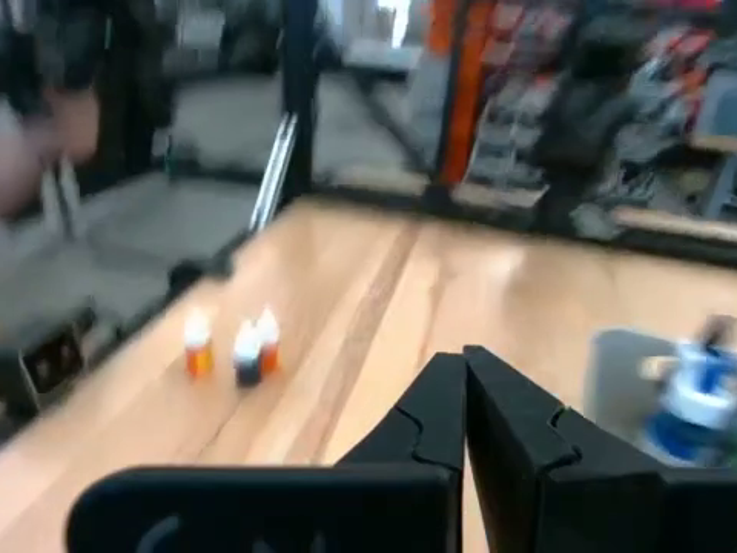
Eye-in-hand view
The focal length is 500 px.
### Compute the depth of the spot at pixel (x=197, y=261) in camera coordinates.
Approximately 521 mm.

### hey which is further back, the spot at pixel (x=430, y=263) or the spot at pixel (x=332, y=300)
The spot at pixel (x=430, y=263), I'd say.

### Tell me which of the spot at pixel (x=684, y=415) and the spot at pixel (x=719, y=258) sits nearer to the lens.
That's the spot at pixel (x=684, y=415).

